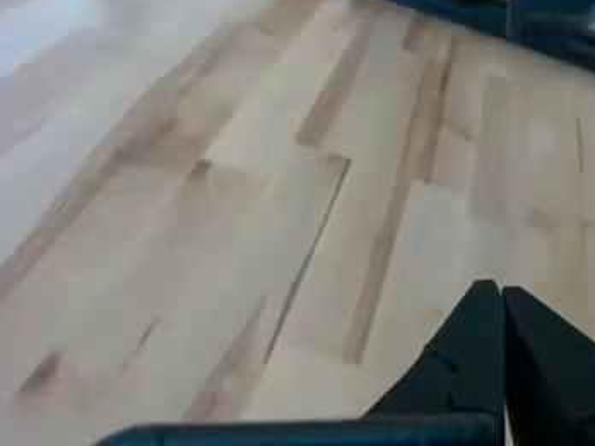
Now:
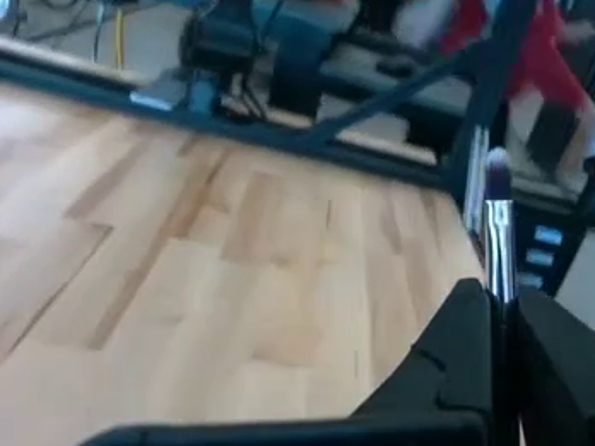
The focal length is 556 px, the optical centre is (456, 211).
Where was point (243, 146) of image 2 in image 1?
[472, 34]
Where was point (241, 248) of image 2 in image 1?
[492, 198]
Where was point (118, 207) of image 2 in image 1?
[352, 129]
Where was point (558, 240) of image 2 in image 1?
out of view
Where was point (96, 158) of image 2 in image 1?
[321, 51]
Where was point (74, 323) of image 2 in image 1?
[327, 317]
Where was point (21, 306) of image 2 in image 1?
[269, 286]
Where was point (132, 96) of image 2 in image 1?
out of view
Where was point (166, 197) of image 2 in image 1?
[401, 113]
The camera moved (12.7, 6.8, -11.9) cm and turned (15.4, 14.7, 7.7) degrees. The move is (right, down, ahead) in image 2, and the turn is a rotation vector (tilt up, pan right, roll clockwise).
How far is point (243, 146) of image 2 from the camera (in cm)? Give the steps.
Same point in image 1: (472, 34)
Lens distortion: small
With the camera's turn undone = (472, 34) rotated by (-15.4, -14.7, -7.7) degrees = (316, 196)
Shift in x = 316 − 243 = 73 px
Pixels from centre = 316 − 456 = -140 px
Depth = (focal length × move right − pixels from centre × move ahead) / shift = (556 × 12.7 − (-140) × (-11.9)) / 73 = (7061.2 − 1666) / 73 = 5395.2 / 73 = 73.9 cm
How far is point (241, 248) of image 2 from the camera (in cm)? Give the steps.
Same point in image 1: (492, 198)
Lens distortion: small
With the camera's turn undone = (492, 198) rotated by (-15.4, -14.7, -7.7) degrees = (355, 357)
Shift in x = 355 − 241 = 114 px
Pixels from centre = 355 − 456 = -101 px
Depth = (focal length × move right − pixels from centre × move ahead) / shift = (556 × 12.7 − (-101) × (-11.9)) / 114 = (7061.2 − 1201.9) / 114 = 5859.3 / 114 = 51.4 cm
